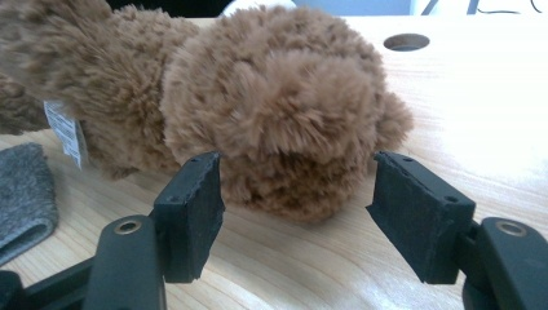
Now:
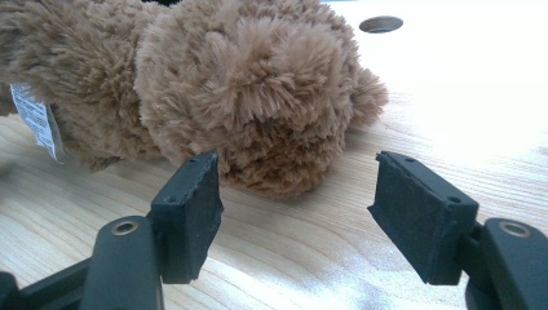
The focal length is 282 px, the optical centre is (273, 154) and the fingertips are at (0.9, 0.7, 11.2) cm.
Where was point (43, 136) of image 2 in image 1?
[70, 147]
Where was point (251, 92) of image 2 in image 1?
[278, 127]
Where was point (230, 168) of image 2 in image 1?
[251, 196]
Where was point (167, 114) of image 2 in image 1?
[191, 140]
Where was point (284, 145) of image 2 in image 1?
[307, 176]
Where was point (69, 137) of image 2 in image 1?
[94, 148]
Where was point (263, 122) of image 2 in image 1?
[287, 155]
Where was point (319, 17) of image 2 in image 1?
[348, 47]
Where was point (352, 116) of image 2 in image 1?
[376, 143]
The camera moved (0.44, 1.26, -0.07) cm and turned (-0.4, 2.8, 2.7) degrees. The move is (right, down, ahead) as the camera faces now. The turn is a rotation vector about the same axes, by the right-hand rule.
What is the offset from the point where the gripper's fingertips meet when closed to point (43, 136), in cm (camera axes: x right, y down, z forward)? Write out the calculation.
Same point in image 1: (70, 147)
Lens distortion: small
With the camera's turn undone = (70, 147) rotated by (0.4, -2.8, -2.7) degrees = (48, 155)
Parallax in y = 155 − 136 = 19 px
Pixels from centre = 155 − 154 = 1 px
Depth = (focal length × move down − pixels from centre × move ahead) / parallax = (282 × 1.26 − 1 × (-0.07)) / 19 = (355.32 − (-0.07)) / 19 = 355.39 / 19 = 18.7 cm
Right of the camera = (x − centre x) × depth / focal length = (43 − 273) × 18.7 / 282 = -15.3 cm
Down from the camera = (y − centre y) × depth / focal length = (136 − 154) × 18.7 / 282 = -1.2 cm
Offset = (right, down, depth) − fingertips = (-15.3, -1.2, 18.7) − (0.9, 0.7, 11.2) = (-16.2, -1.9, 7.5) cm
Between the fingers? no
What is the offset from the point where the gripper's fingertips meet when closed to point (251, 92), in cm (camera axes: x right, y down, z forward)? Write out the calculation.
Same point in image 1: (278, 127)
Lens distortion: small
With the camera's turn undone = (278, 127) rotated by (0.4, -2.8, -2.7) degrees = (263, 125)
Parallax in y = 125 − 92 = 33 px
Pixels from centre = 125 − 154 = -29 px
Depth = (focal length × move down − pixels from centre × move ahead) / parallax = (282 × 1.26 − (-29) × (-0.07)) / 33 = (355.32 − 2.03) / 33 = 353.29 / 33 = 10.7 cm
Right of the camera = (x − centre x) × depth / focal length = (251 − 273) × 10.7 / 282 = -0.8 cm
Down from the camera = (y − centre y) × depth / focal length = (92 − 154) × 10.7 / 282 = -2.4 cm
Offset = (right, down, depth) − fingertips = (-0.8, -2.4, 10.7) − (0.9, 0.7, 11.2) = (-1.7, -3.1, -0.5) cm
Between the fingers? no
